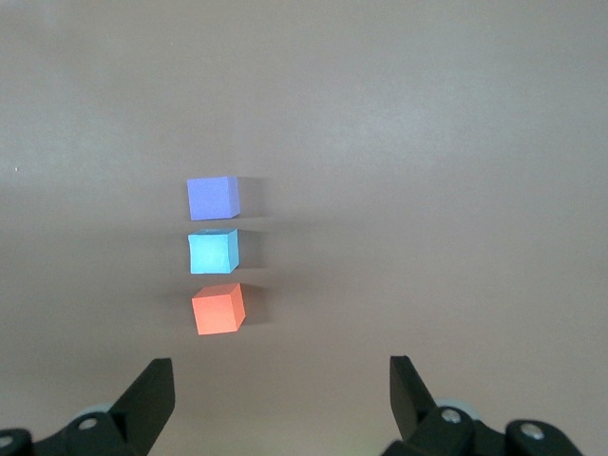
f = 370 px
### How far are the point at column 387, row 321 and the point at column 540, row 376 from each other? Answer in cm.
27.6 centimeters.

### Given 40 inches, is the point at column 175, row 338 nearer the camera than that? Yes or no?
Yes.

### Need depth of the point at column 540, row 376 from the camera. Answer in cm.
61.4 centimeters.

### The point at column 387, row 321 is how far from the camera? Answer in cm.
61.6 centimeters.

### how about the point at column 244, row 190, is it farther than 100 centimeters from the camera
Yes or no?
No.

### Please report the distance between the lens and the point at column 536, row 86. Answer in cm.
53.6 centimeters.

